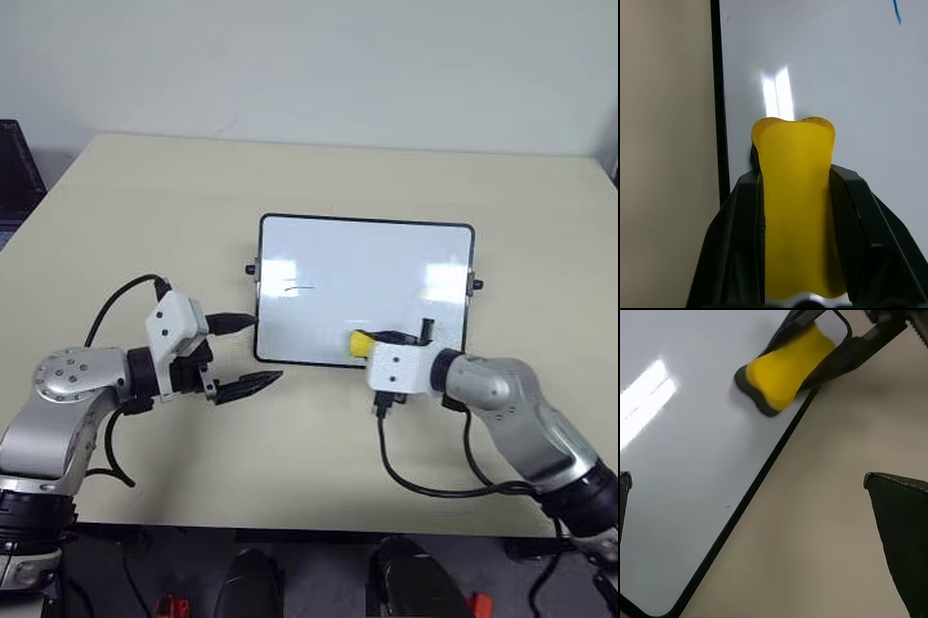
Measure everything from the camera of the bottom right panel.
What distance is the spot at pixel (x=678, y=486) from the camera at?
17.0 centimetres
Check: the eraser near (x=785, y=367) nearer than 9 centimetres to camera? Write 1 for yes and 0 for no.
0
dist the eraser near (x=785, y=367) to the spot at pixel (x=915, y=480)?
14.7 centimetres
